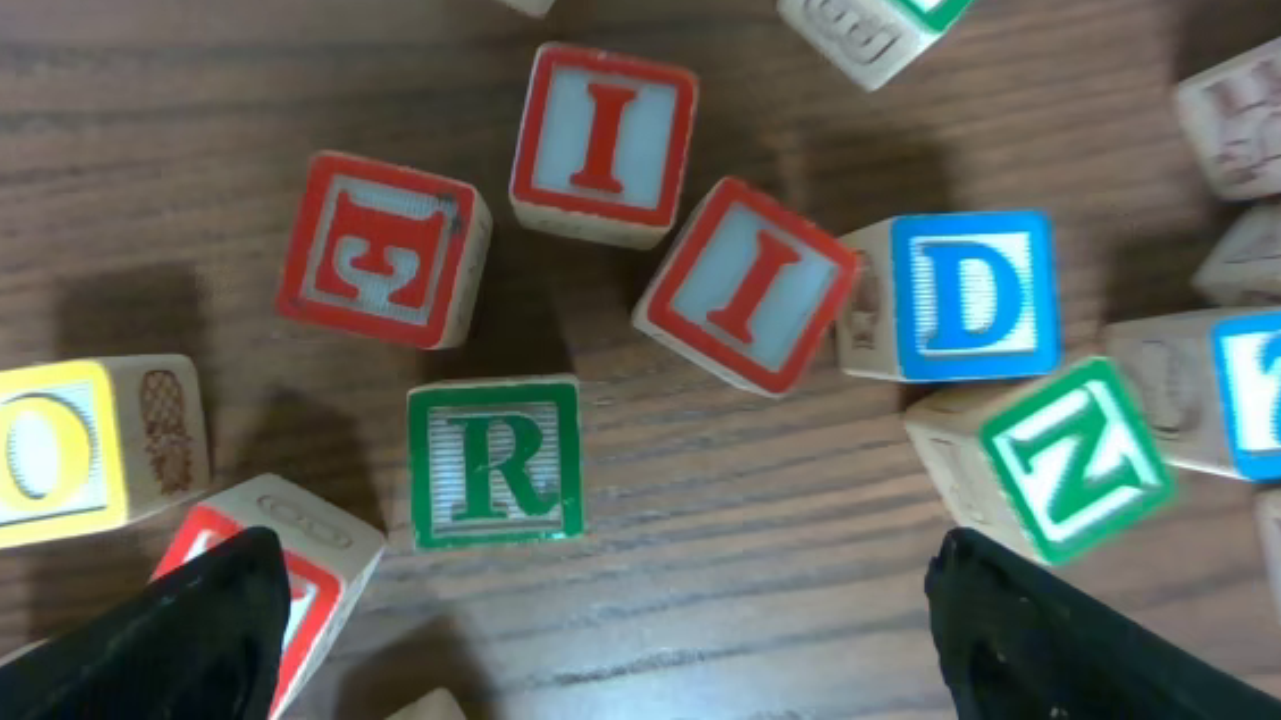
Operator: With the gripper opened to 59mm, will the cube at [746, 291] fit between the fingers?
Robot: Yep.
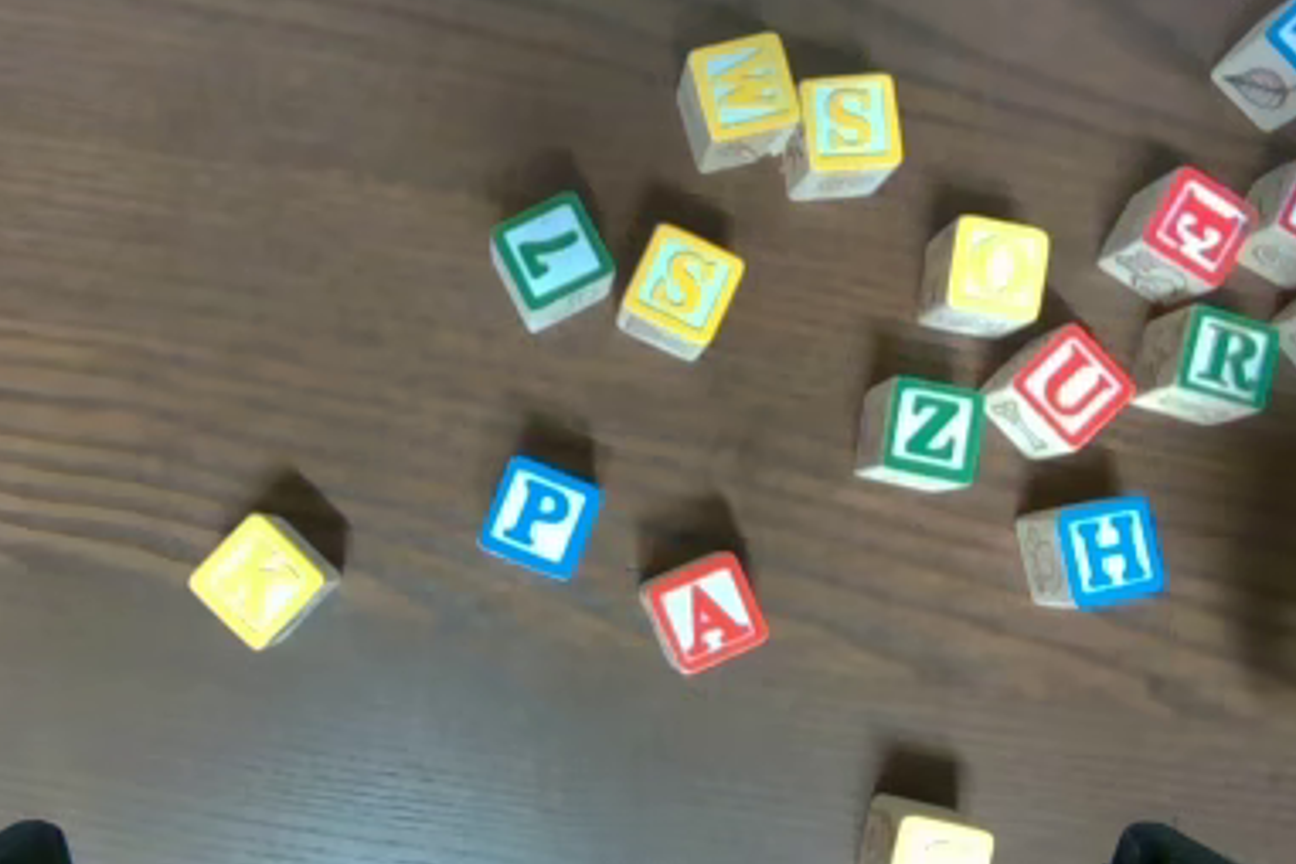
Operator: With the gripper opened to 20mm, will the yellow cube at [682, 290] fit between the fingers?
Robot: Nope.
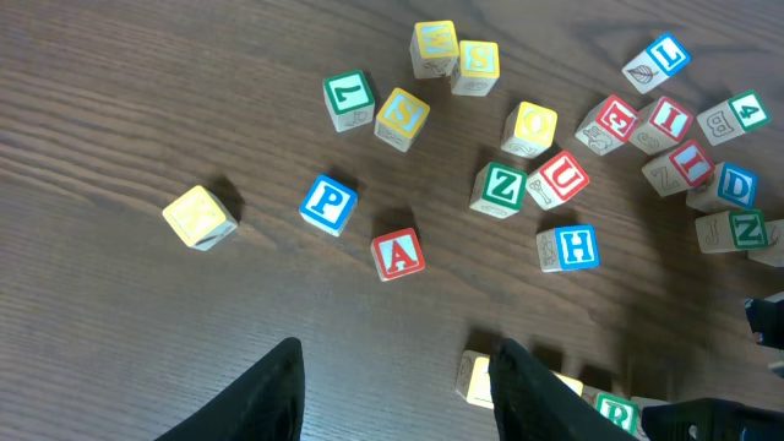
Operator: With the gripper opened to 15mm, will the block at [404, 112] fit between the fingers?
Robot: Nope.
